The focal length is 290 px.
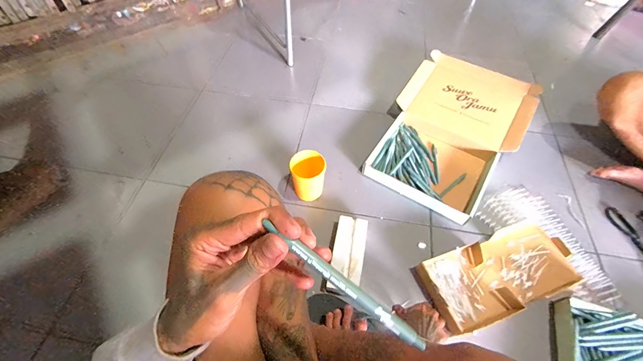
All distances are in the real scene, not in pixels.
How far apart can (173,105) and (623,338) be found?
4.025ft

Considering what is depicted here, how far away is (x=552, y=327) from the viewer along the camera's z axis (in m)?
0.600

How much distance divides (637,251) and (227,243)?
97.1cm

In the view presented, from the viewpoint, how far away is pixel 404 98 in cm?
92.8

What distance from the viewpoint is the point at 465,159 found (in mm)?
879

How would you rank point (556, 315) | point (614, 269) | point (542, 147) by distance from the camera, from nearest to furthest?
point (556, 315) < point (614, 269) < point (542, 147)

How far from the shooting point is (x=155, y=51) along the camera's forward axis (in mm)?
1200

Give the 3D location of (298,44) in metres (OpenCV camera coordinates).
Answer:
(-0.092, -0.553, 1.172)

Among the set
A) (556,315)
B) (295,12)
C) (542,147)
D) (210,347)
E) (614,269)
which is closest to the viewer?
(210,347)

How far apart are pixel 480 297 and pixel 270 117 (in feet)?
2.493

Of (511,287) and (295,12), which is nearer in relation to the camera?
(511,287)

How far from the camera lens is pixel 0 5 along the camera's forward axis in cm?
102.8

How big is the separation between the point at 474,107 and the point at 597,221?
43.9 centimetres

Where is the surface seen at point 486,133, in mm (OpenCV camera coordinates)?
(482, -139, 847)

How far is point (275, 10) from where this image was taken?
1.379 meters

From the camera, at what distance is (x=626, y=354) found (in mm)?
559

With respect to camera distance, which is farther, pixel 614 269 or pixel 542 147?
pixel 542 147

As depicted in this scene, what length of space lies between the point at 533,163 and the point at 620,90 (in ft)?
0.800

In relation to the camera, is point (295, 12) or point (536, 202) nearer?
point (536, 202)

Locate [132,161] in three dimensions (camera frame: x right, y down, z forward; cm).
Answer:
(-52.1, -5.2, 79.6)

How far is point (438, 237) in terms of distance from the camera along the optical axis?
0.701 meters

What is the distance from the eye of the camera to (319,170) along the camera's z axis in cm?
70.5

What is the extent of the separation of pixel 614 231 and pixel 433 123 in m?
0.532
